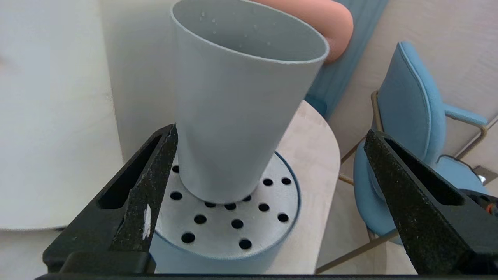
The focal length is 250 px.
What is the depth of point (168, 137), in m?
0.119
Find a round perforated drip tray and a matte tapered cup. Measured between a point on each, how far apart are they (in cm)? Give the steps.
Round perforated drip tray: pixel (223, 231), depth ~ 15.9 cm
Matte tapered cup: pixel (220, 91), depth ~ 10.8 cm
Difference across the image ~ 7.8 cm
Depth difference = 15.9 - 10.8 = 5.1 cm
Total distance = sqrt(difference across the image**2 + depth difference**2) = sqrt(7.8**2 + 5.1**2) = 9.3 cm
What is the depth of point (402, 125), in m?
0.641
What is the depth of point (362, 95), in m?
1.116
